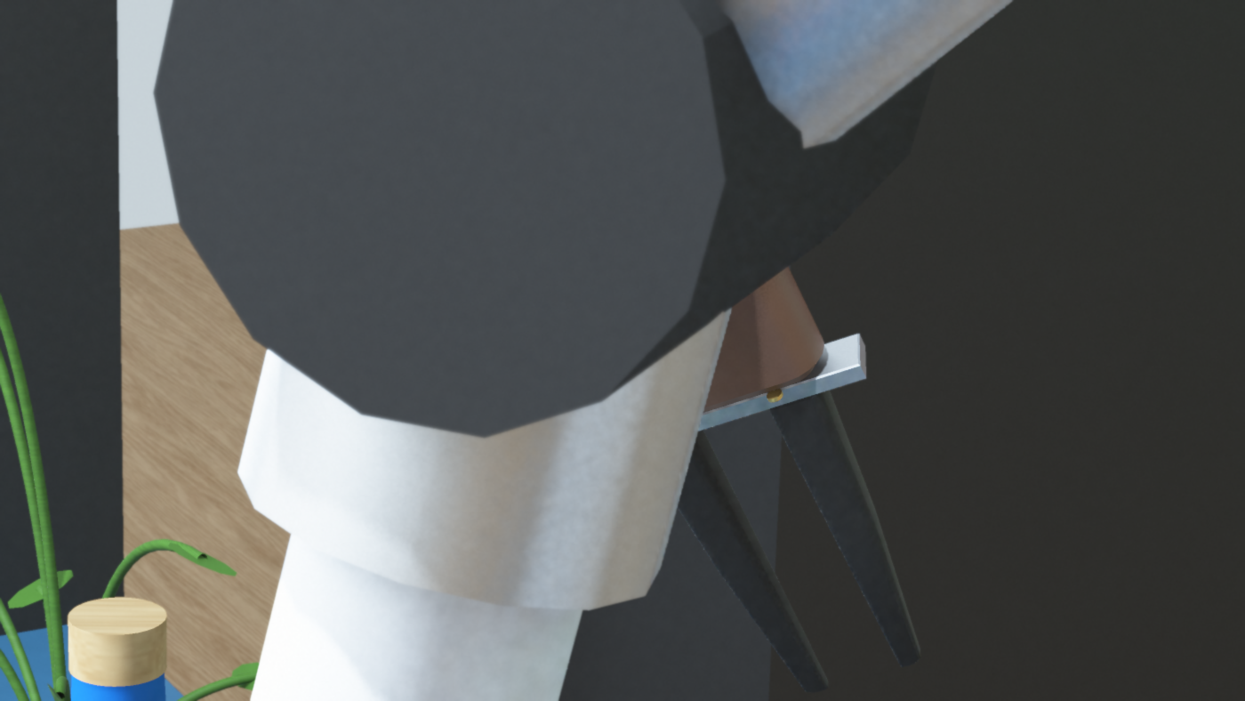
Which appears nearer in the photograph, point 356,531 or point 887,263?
point 356,531

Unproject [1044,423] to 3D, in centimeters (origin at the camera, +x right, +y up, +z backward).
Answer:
(23.4, -4.0, -195.7)

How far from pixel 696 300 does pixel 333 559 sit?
7.9 cm

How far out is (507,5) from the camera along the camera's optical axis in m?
0.45

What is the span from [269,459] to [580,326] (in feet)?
0.20

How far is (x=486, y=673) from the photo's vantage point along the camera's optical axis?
0.50 meters

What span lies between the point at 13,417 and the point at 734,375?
0.36m

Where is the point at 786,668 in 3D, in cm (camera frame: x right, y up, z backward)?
(8.9, -17.3, -191.8)

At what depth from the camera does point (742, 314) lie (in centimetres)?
103.1

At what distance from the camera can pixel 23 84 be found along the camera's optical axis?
1.75 meters

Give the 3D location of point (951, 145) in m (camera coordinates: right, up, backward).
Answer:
(0.174, 0.109, -1.870)

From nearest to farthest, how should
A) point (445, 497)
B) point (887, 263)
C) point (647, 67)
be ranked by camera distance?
point (647, 67), point (445, 497), point (887, 263)

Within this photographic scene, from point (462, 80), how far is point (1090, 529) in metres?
1.57

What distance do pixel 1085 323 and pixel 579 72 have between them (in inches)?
60.01

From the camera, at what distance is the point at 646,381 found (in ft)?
1.60

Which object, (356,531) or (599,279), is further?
(356,531)

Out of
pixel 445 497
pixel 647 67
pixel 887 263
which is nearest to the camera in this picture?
pixel 647 67

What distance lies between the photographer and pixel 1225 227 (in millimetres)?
1980

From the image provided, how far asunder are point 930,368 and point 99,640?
2.956ft

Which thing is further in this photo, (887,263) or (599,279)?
(887,263)

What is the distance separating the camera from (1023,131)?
1891 mm

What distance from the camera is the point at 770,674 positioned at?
191.4 cm

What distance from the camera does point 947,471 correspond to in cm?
193.3
